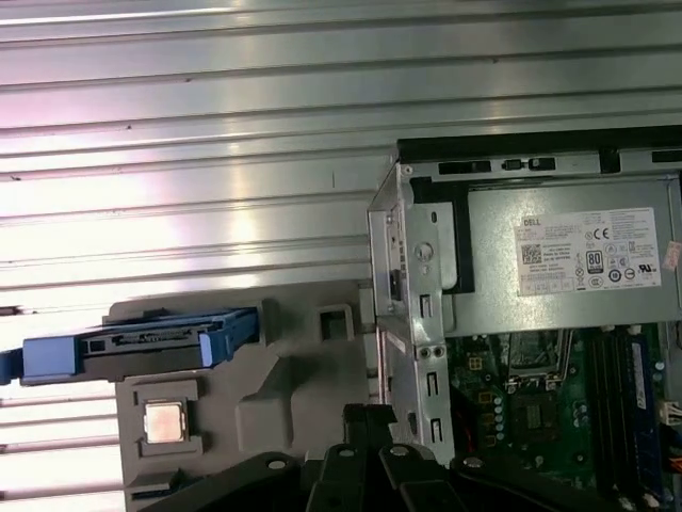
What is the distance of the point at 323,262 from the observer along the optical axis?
381 mm

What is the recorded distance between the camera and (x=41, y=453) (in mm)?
368

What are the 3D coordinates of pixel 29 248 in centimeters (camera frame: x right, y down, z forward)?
(-27.8, -1.2, 37.6)

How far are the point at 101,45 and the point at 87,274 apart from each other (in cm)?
21.1

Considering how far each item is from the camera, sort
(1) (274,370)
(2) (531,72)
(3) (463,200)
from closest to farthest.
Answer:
(3) (463,200)
(1) (274,370)
(2) (531,72)

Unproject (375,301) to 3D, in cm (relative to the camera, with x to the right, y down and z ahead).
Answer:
(3.3, 3.5, 37.2)

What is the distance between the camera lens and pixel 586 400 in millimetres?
360

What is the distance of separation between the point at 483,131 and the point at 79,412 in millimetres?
443

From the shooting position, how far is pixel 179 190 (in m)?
0.381

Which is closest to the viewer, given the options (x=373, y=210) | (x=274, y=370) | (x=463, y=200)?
(x=463, y=200)

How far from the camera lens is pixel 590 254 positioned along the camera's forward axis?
22.3cm

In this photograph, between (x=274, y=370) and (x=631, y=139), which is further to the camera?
(x=274, y=370)

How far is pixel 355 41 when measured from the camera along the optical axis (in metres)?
0.391

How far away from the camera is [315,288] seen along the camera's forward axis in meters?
0.375

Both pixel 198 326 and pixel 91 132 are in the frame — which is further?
pixel 91 132

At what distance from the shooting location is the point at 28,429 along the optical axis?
0.369 meters

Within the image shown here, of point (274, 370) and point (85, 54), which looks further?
point (85, 54)

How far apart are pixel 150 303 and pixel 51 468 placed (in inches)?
6.66

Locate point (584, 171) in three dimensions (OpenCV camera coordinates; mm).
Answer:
(127, -46, 216)

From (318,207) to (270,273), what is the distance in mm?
73

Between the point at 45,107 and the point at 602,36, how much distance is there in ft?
1.719

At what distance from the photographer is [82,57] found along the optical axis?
38.5cm

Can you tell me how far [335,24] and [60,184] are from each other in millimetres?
291
